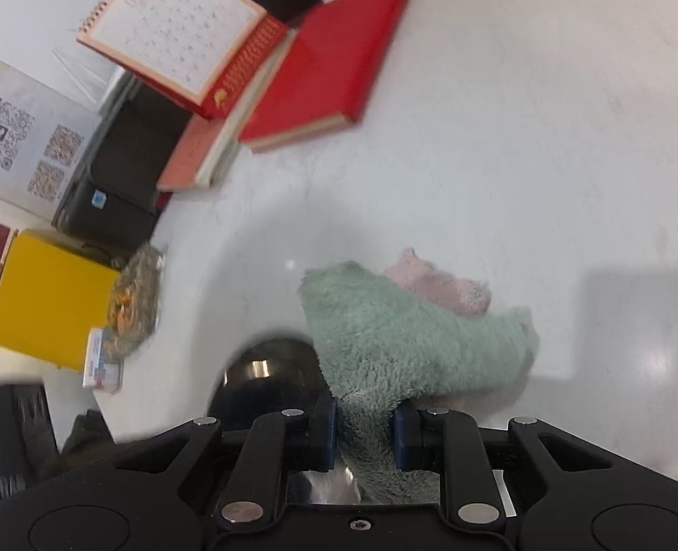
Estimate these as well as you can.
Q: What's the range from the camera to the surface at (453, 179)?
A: 9.9 inches.
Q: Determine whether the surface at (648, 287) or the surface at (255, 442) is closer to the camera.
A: The surface at (255, 442), by the look of it.
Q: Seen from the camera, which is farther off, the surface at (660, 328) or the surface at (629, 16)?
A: That's the surface at (629, 16).
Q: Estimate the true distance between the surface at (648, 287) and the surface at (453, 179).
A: Around 5.6 inches, point to point.
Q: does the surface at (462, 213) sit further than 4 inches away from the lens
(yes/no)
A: Yes
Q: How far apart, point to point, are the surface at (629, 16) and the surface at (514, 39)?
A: Just about 3.9 inches.
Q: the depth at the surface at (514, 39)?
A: The depth is 10.1 inches.
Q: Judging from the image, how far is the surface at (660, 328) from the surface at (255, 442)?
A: Around 6.8 inches.
